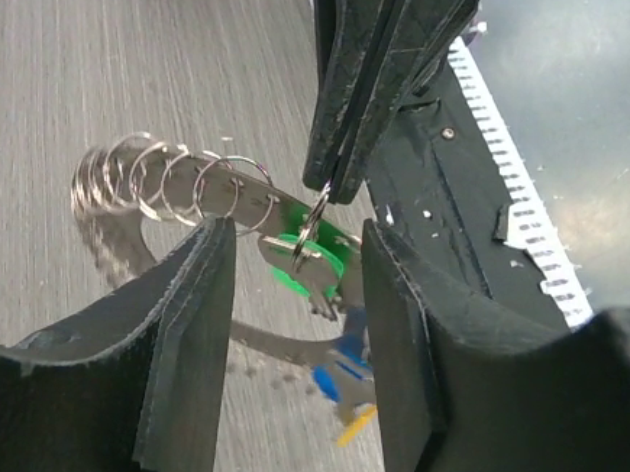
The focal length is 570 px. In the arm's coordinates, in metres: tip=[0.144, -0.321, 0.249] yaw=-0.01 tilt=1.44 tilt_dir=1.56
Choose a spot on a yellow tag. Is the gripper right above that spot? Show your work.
Yellow tag: at (345, 439)
Spot straight below the gripper: (283, 394)
Gap right in the picture ~ 0.035 m
Gap up in the picture ~ -0.027 m
Picture right, in the arm's axes = (cos(yaw), sin(yaw)) = (cos(-0.01), sin(-0.01)) = (1.000, -0.010)
Picture up, in the arm's axes = (-sin(yaw), cos(yaw)) = (0.010, 1.000)
Move = gap right * picture right + gap up * picture up = 0.035 * (1.000, -0.010) + (-0.027) * (0.010, 1.000) = (0.035, -0.027) m
New position = tip + move = (0.144, -0.321) + (0.035, -0.027) = (0.179, -0.348) m
Distance to move = sqrt(0.035**2 + (-0.027)**2) = 0.044 m
Lined up (within 0.02 m)? 0.044 >= 0.02, so no
